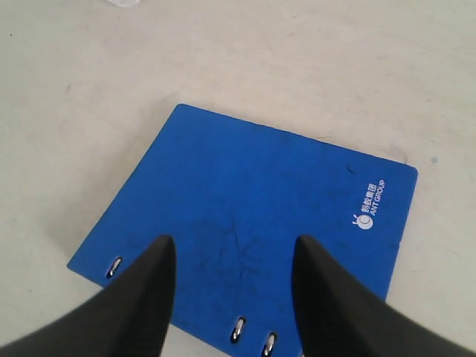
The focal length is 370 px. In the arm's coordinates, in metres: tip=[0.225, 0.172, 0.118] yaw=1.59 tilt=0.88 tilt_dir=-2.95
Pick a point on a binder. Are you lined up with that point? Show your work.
Binder: at (232, 186)
Where the gripper would land if it went straight down: (269, 307)
Gap right in the picture ≈ -0.023 m
Gap up in the picture ≈ 0.081 m
Picture right, in the arm's axes = (cos(yaw), sin(yaw)) = (cos(1.59), sin(1.59)) = (-0.019, 1.000)
Picture up, in the arm's axes = (-sin(yaw), cos(yaw)) = (-1.000, -0.019)
Move = gap right × picture right + gap up × picture up = -0.023 × (-0.019, 1.000) + 0.081 × (-1.000, -0.019) = (-0.081, -0.025) m
New position = tip + move = (0.225, 0.172) + (-0.081, -0.025) = (0.144, 0.147) m
Distance to move = √((-0.081)² + (-0.025)²) = 0.085 m
Lined up (within 0.02 m)? 0.085 ≥ 0.02, so no
